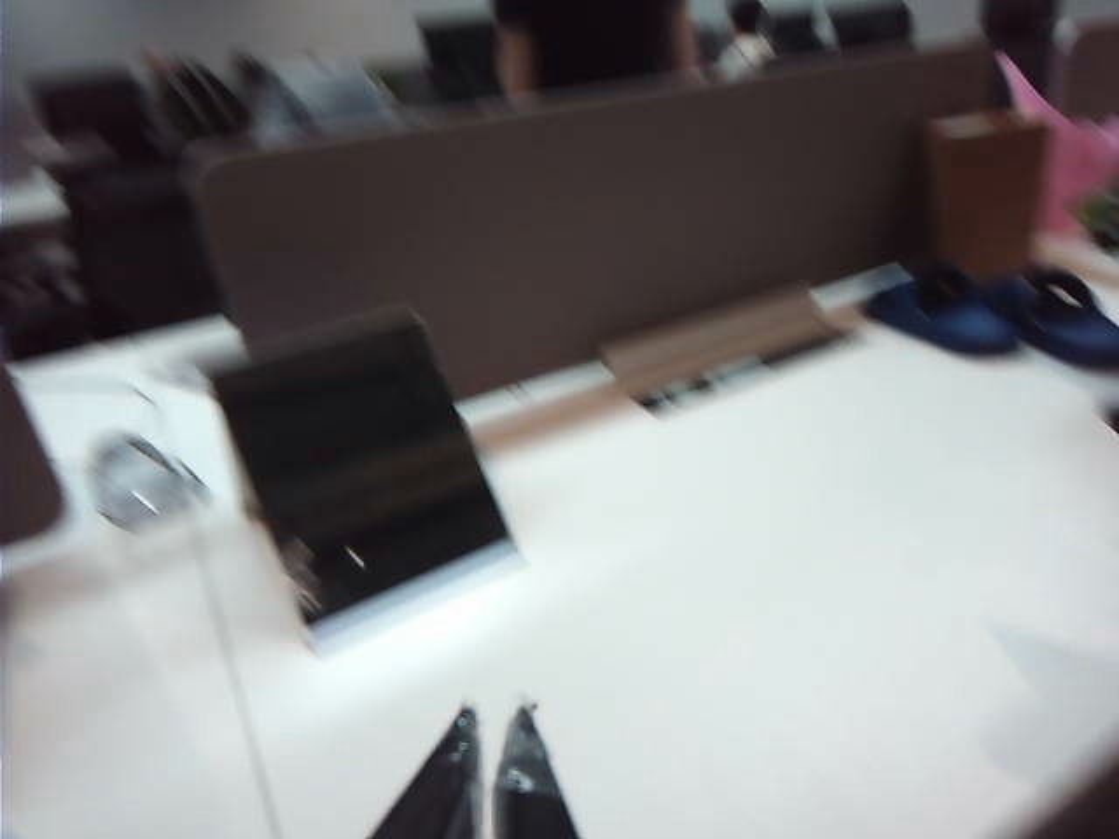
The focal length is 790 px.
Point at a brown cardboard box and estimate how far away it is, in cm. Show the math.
Location: (985, 156)
Endpoints: (931, 195), (1039, 195)
Apparent size = 1039 - 931 = 108 px
Real size ~ 15.8 cm
Distance from the camera = focal length * real size / apparent size = 790 * 15.8 / 108 = 115.6 cm
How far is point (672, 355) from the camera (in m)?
1.060
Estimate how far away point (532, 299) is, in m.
0.976
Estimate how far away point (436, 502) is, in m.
0.723
